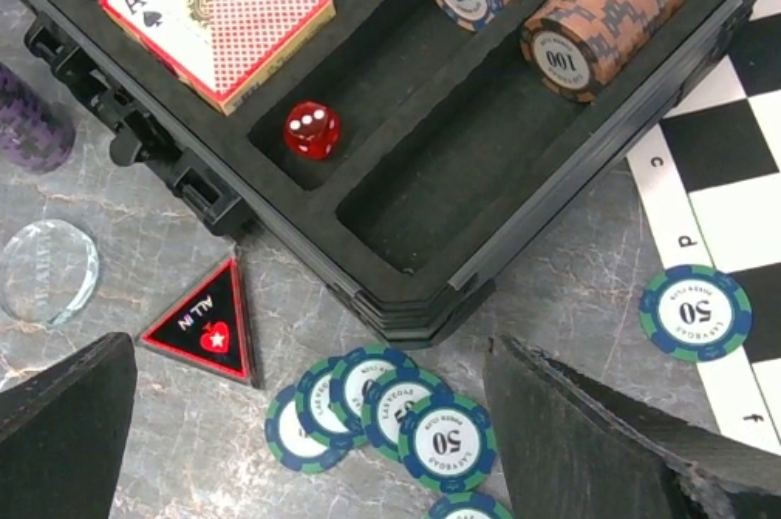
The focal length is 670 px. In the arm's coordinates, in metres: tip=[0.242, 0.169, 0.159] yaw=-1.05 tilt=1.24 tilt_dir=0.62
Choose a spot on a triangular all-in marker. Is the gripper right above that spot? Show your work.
Triangular all-in marker: at (197, 334)
Where the gripper would land: (398, 417)
Error right in the image: about -0.094 m
Error up in the image: about 0.041 m
Image right, in the arm's axes = (cos(yaw), sin(yaw)) = (cos(-1.05), sin(-1.05)) = (0.498, -0.867)
Image up, in the arm's axes = (-sin(yaw), cos(yaw)) = (0.867, 0.498)
Move = error right * image right + error up * image up = -0.094 * (0.498, -0.867) + 0.041 * (0.867, 0.498) = (-0.011, 0.102) m
Goal = tip + move = (0.242, 0.169) + (-0.011, 0.102) = (0.231, 0.271) m
Distance to move = sqrt((-0.011)^2 + 0.102^2) = 0.103 m
Lined up (within 0.02 m)? 0.103 >= 0.02, so no
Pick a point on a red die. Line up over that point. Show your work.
Red die: at (311, 130)
Where the gripper would land: (398, 417)
Error right in the image: about -0.024 m
Error up in the image: about 0.109 m
Image right, in the arm's axes = (cos(yaw), sin(yaw)) = (cos(-1.05), sin(-1.05)) = (0.498, -0.867)
Image up, in the arm's axes = (-sin(yaw), cos(yaw)) = (0.867, 0.498)
Move = error right * image right + error up * image up = -0.024 * (0.498, -0.867) + 0.109 * (0.867, 0.498) = (0.083, 0.075) m
Goal = tip + move = (0.242, 0.169) + (0.083, 0.075) = (0.325, 0.244) m
Distance to move = sqrt(0.083^2 + 0.075^2) = 0.112 m
Lined up to begin with (within 0.02 m)? 0.112 >= 0.02, so no
